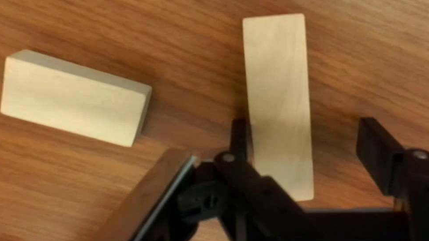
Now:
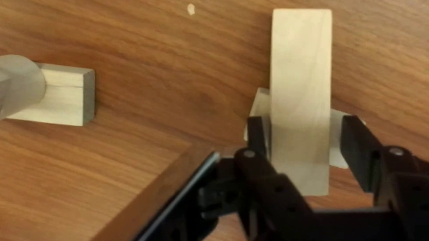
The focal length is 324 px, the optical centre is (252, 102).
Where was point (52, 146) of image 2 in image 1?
out of view
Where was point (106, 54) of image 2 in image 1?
out of view
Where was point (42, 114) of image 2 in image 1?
out of view
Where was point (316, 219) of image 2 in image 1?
on the gripper
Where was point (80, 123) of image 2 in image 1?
out of view
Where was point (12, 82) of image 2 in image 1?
out of view
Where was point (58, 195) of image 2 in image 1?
out of view
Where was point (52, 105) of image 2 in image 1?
out of view
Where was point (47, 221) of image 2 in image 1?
out of view
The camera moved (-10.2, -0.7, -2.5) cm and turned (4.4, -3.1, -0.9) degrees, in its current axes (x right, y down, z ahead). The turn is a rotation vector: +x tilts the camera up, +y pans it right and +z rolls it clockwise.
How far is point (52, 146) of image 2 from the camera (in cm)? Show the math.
In image 1: out of view, so can't triangulate
Estimated depth ≈ 19.5 cm
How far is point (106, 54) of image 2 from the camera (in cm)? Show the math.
In image 1: out of view, so can't triangulate
Estimated depth ≈ 18.1 cm
